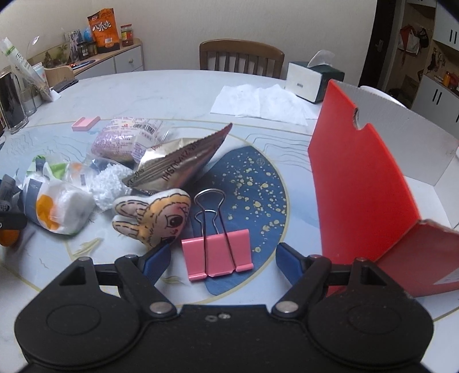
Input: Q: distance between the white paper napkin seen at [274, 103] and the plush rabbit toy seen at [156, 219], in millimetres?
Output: 332
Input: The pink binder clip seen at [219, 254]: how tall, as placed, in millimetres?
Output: 26
